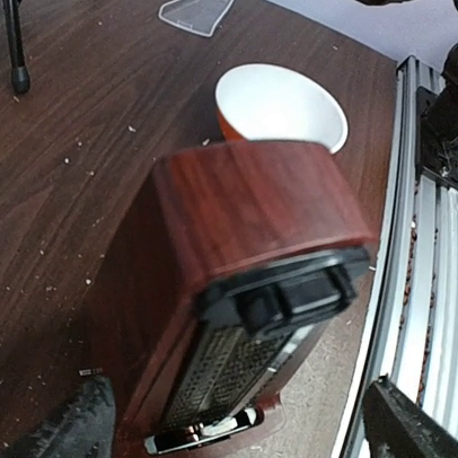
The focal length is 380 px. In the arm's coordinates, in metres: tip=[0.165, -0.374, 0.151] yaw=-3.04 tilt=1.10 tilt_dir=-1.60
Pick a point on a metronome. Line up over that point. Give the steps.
Metronome: at (247, 254)
Going straight down, the gripper lands at: (201, 422)
Error right in the image ~ -0.013 m (measured in the arm's xy plane; from this camera angle, the point appears right of the landing spot)
Error up in the image ~ 0.013 m
Image right, in the arm's axes = (cos(yaw), sin(yaw)) = (cos(-3.04), sin(-3.04)) = (-0.995, -0.101)
Image up, in the arm's axes = (-sin(yaw), cos(yaw)) = (0.101, -0.995)
Move = error right * image right + error up * image up = -0.013 * (-0.995, -0.101) + 0.013 * (0.101, -0.995) = (0.014, -0.012) m
Goal = tip + move = (0.165, -0.374) + (0.014, -0.012) = (0.179, -0.386) m
Distance to move = sqrt(0.014**2 + (-0.012)**2) = 0.018 m
Lined up before the move (within 0.02 m)? 0.018 < 0.02, so yes
